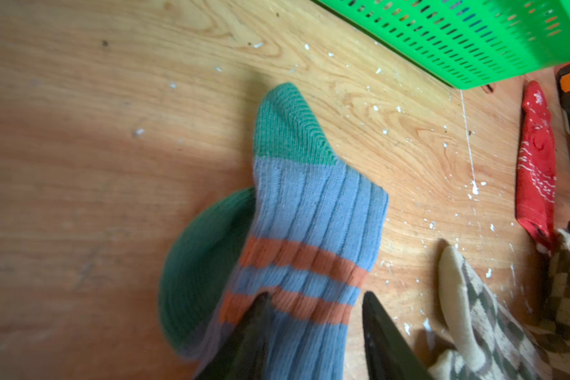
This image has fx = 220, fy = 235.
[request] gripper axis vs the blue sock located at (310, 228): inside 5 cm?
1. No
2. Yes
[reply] 2. Yes
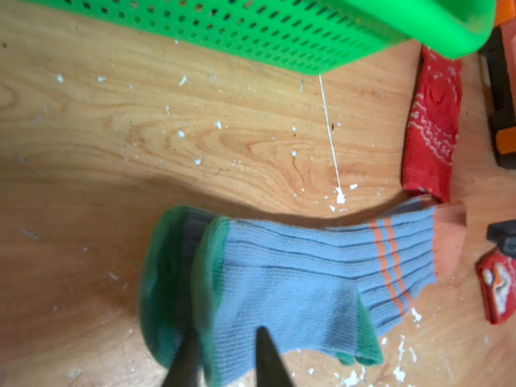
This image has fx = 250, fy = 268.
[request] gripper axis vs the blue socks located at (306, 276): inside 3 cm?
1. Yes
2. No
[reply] 2. No
